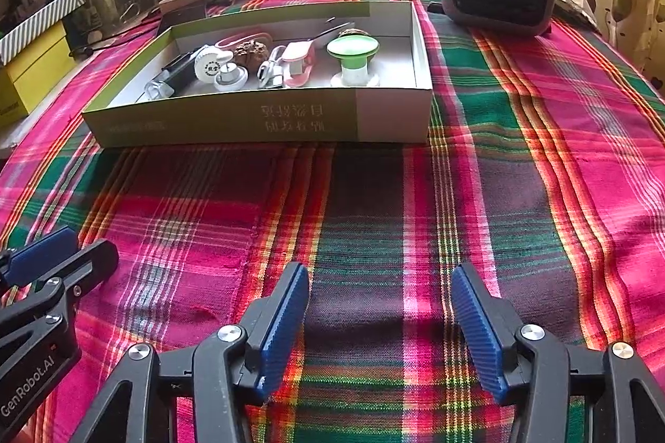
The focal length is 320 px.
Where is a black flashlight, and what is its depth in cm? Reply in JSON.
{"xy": [170, 78], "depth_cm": 20.0}
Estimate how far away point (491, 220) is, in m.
0.143
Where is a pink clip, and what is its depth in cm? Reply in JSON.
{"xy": [299, 60], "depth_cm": 19.7}
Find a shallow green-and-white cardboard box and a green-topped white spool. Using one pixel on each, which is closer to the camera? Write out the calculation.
Shallow green-and-white cardboard box: pixel (254, 123), depth: about 16.4 cm
Green-topped white spool: pixel (352, 57), depth: about 18.5 cm
Comparison: 16.4 < 18.5
Closer to the camera: shallow green-and-white cardboard box
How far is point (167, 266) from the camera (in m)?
0.125
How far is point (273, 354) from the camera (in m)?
0.073
